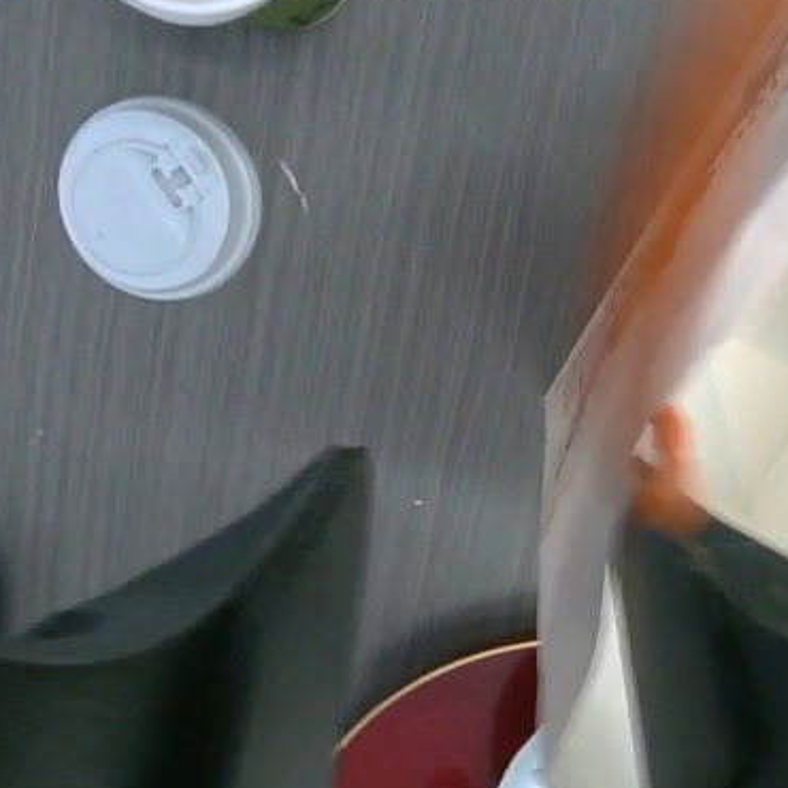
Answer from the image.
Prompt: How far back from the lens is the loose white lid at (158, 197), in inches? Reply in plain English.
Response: From the viewpoint of this photo, the loose white lid at (158, 197) is 14.3 in away.

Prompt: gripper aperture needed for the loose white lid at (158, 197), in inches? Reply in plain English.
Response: From the image, the width of the loose white lid at (158, 197) is estimated at 3.4 in.

